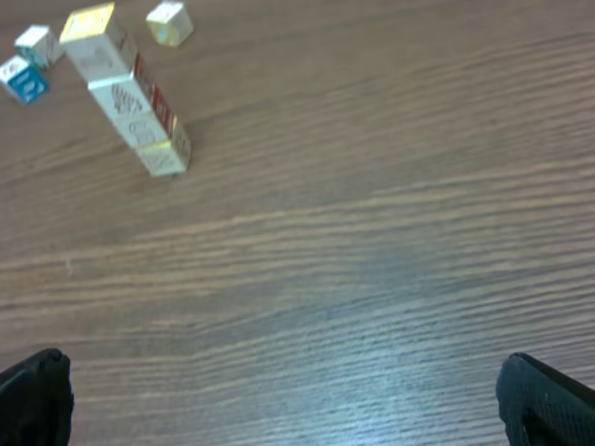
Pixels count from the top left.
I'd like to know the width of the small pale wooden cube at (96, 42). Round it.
4cm
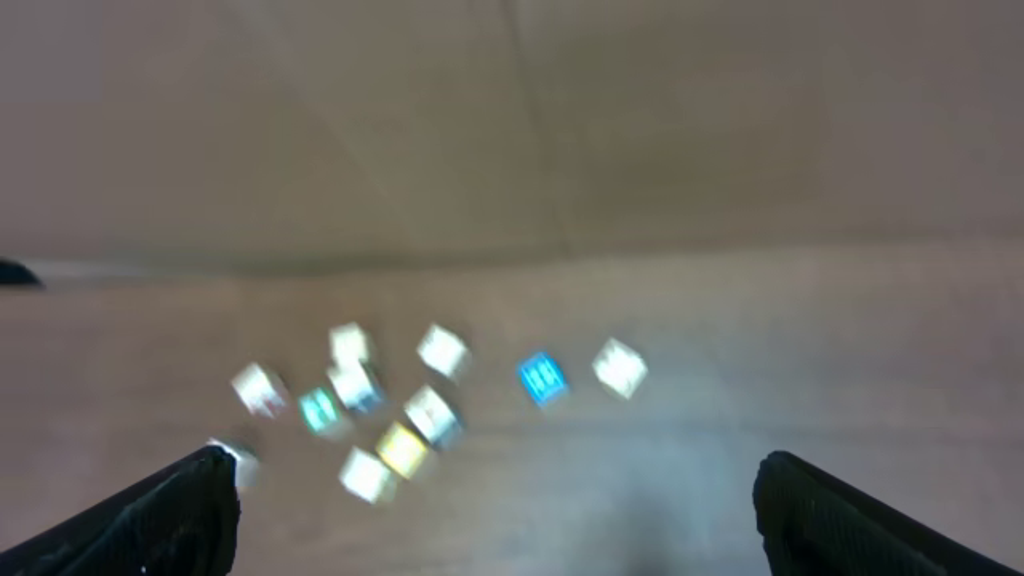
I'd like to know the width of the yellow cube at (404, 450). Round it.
4cm
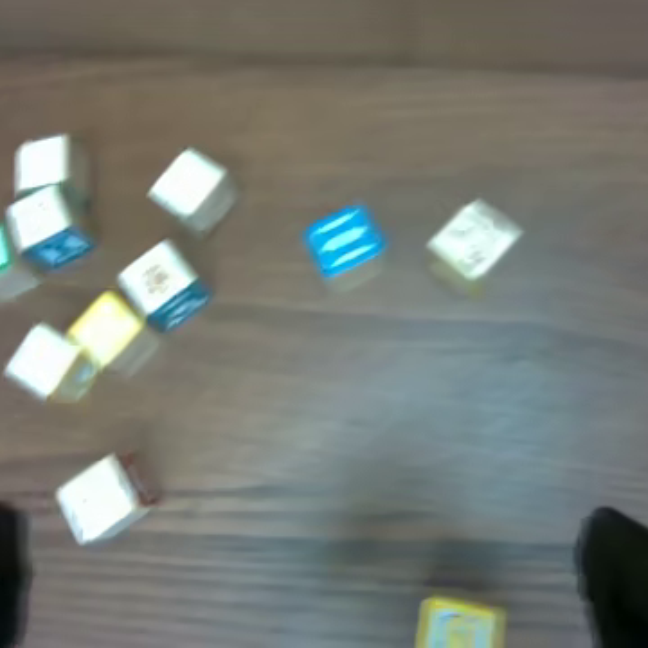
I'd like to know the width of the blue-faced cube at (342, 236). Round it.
4cm
